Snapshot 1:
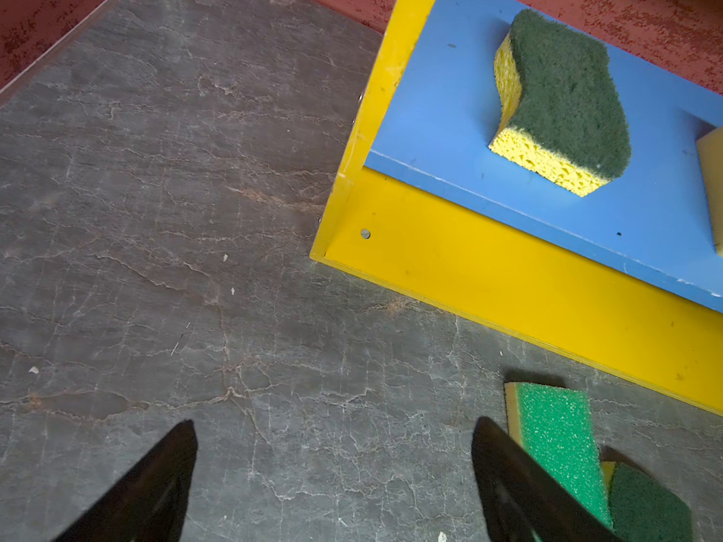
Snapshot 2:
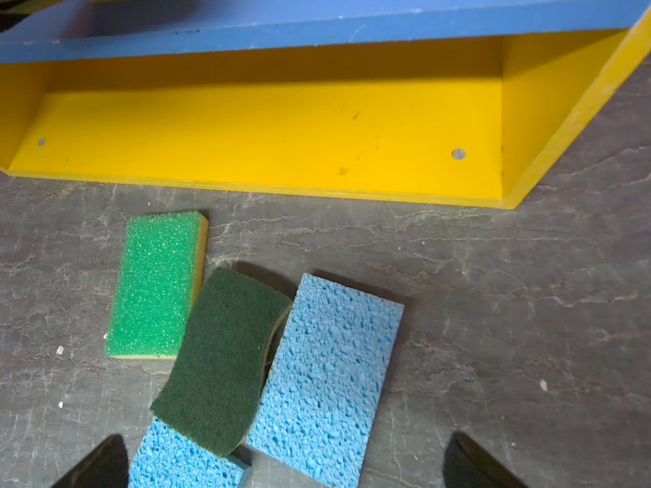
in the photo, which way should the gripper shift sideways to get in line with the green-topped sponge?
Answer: left
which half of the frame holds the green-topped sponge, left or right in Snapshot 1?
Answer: right
